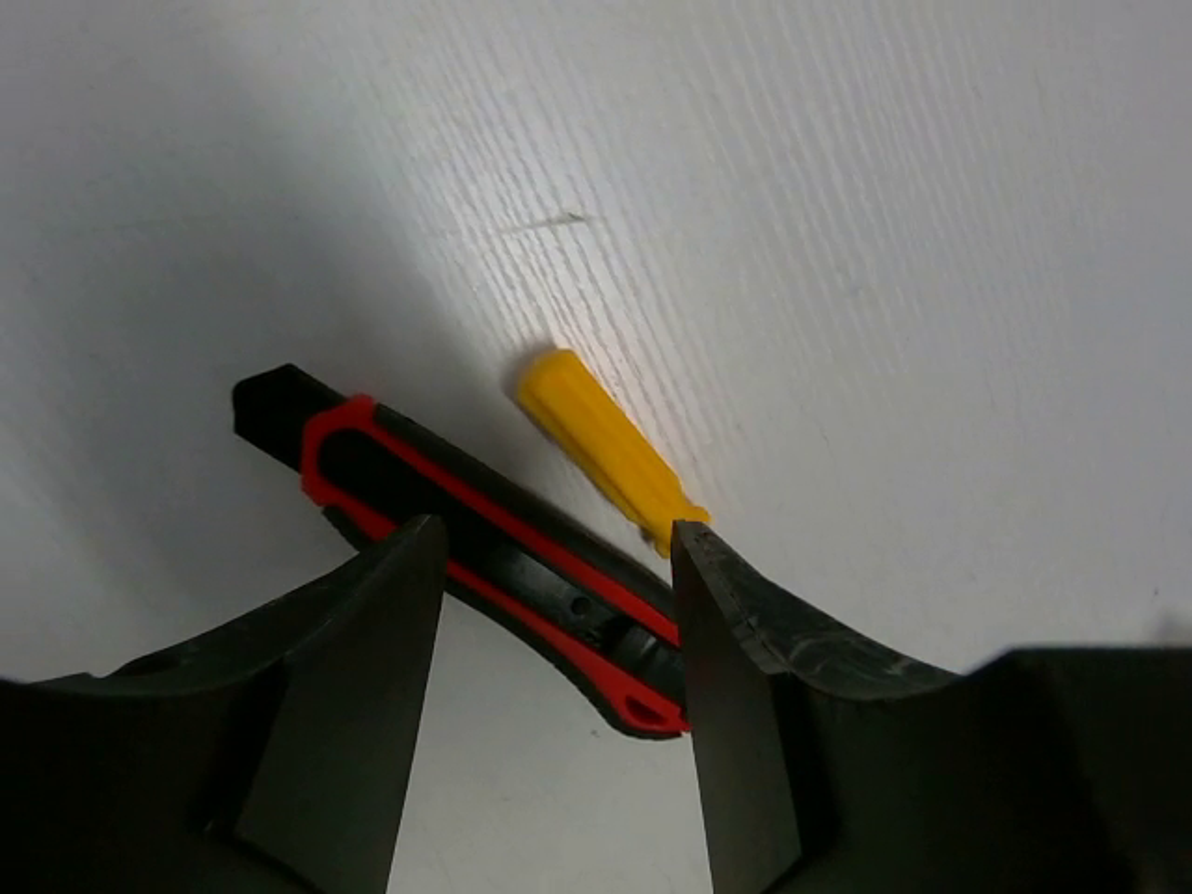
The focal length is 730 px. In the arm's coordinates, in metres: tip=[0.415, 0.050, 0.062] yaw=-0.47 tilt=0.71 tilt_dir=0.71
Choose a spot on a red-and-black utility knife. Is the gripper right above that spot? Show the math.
Red-and-black utility knife: at (528, 567)
Going straight down, the gripper lands at: (520, 493)
Error right in the image ~ 0.000 m
Error up in the image ~ -0.018 m
Image right, in the arm's axes = (cos(yaw), sin(yaw)) = (cos(-0.47), sin(-0.47)) = (0.892, -0.453)
Image up, in the arm's axes = (-sin(yaw), cos(yaw)) = (0.453, 0.892)
Move = error right * image right + error up * image up = 0.000 * (0.892, -0.453) + (-0.018) * (0.453, 0.892) = (-0.008, -0.016) m
Target = tip + move = (0.415, 0.050) + (-0.008, -0.016) = (0.407, 0.034) m
Distance to move = sqrt((-0.008)**2 + (-0.016)**2) = 0.018 m
Lined up (within 0.02 m)? 0.018 < 0.02, so yes
